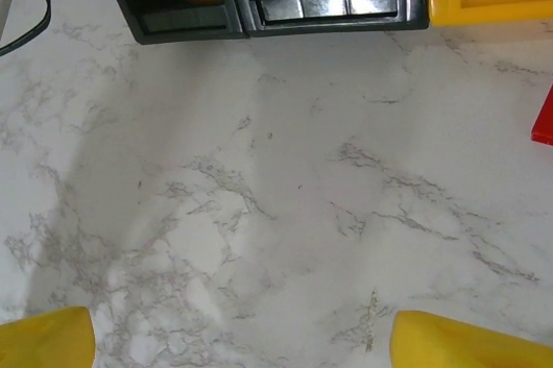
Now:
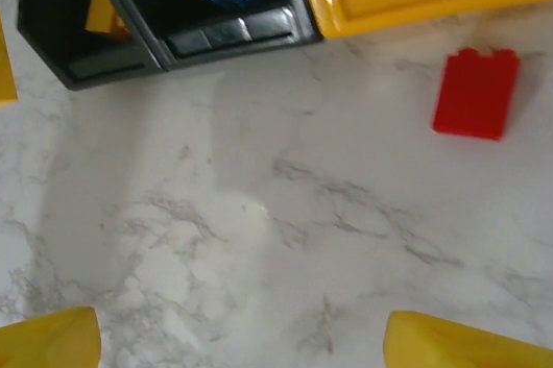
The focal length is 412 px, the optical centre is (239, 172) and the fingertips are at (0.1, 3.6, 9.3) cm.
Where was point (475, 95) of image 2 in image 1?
out of view
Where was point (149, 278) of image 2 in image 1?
[181, 245]
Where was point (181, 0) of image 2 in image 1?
out of view
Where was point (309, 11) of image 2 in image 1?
out of view
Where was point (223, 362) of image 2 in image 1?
[246, 342]
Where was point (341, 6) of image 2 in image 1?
out of view
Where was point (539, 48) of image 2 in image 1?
out of view
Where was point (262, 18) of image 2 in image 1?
out of view
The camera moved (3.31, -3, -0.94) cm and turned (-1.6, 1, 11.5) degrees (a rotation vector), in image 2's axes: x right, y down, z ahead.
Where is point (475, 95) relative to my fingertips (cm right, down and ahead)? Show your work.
Match in image 1: out of view, so can't triangulate
Depth by eye ≈ 19.6 cm
Right of the camera = (x - centre x) * depth / focal length = (475 - 239) * 19.6 / 412 = 11.2 cm
Down from the camera = (y - centre y) * depth / focal length = (95 - 172) * 19.6 / 412 = -3.7 cm
Offset = (right, down, depth) - fingertips = (11.2, -3.7, 19.6) - (0.1, 3.6, 9.3) = (11.1, -7.3, 10.3) cm
Is that point where the fingertips would close? no
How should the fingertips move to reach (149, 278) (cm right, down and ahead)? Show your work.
Match in image 1: (181, 245)
Lens distortion: small
Corrected for the turn = (181, 245) rotated by (1.6, -1, -11.5) degrees = (189, 244)
Parallax in x = 189 - 149 = 40 px
Pixels from centre = 189 - 239 = -50 px
Depth = (focal length * move right - pixels from centre * move ahead) / parallax = (412 * 3.31 - (-50) * (-0.94)) / 40 = (1363.72 - 47) / 40 = 1316.72 / 40 = 32.9 cm
Right of the camera = (x - centre x) * depth / focal length = (149 - 239) * 32.9 / 412 = -7.2 cm
Down from the camera = (y - centre y) * depth / focal length = (278 - 172) * 32.9 / 412 = 8.5 cm
Offset = (right, down, depth) - fingertips = (-7.2, 8.5, 32.9) - (0.1, 3.6, 9.3) = (-7.3, 4.9, 23.6) cm
Is that point where the fingertips would close? no
